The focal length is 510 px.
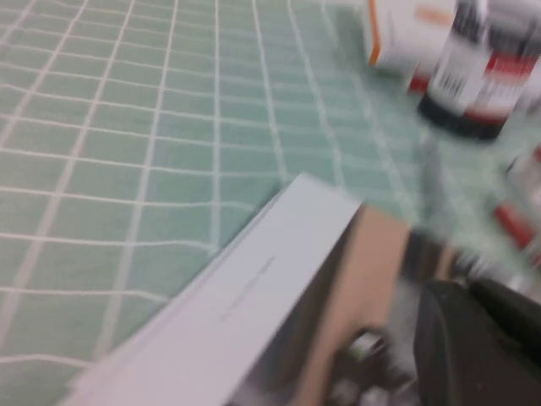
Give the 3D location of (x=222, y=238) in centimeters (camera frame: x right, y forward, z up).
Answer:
(-2.6, 30.8, -1.7)

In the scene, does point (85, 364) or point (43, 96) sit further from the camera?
point (43, 96)

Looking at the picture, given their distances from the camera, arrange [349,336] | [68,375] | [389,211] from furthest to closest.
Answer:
1. [389,211]
2. [349,336]
3. [68,375]

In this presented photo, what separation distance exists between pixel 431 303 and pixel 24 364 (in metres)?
0.181

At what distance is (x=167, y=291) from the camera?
267 millimetres

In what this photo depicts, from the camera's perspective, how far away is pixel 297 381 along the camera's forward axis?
0.781ft

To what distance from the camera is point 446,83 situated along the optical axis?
0.470 metres

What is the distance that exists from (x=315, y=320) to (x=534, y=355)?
0.608 feet

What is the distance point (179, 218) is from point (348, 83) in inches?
11.66

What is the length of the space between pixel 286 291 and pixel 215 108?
0.214 m

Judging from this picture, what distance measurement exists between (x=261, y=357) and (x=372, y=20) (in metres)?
0.485

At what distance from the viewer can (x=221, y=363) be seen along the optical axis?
0.235 m

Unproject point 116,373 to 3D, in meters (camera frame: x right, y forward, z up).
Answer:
(-0.064, 0.221, -0.070)

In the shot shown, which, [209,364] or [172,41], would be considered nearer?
[209,364]

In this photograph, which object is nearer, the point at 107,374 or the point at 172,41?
the point at 107,374

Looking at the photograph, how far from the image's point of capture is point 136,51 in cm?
49.9

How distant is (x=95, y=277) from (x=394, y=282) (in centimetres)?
16.5

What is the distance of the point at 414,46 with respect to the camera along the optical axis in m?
0.548

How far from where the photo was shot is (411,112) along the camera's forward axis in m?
0.507

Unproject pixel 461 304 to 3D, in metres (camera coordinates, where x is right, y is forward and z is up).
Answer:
(0.037, 0.097, -0.018)

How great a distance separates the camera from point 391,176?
408mm

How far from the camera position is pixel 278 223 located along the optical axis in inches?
12.60

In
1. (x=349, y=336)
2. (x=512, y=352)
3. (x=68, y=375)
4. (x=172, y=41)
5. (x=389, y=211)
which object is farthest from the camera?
(x=172, y=41)
